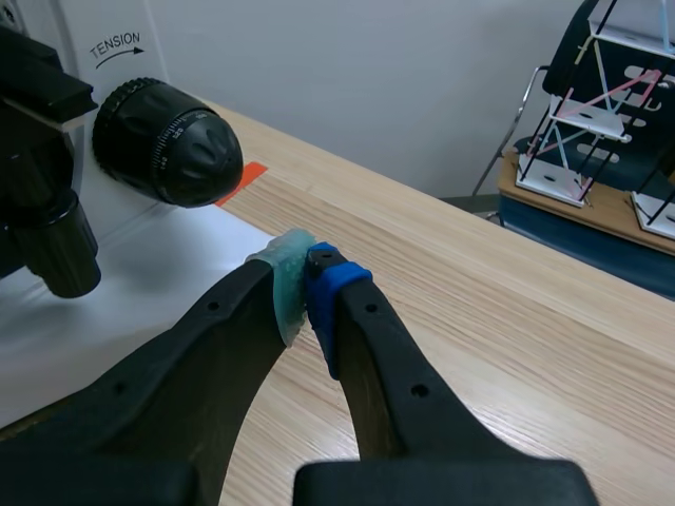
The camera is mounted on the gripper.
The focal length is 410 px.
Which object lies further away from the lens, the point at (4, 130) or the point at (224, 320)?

point at (4, 130)

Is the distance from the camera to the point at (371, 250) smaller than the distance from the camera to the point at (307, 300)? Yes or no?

no

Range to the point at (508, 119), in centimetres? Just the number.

120.7

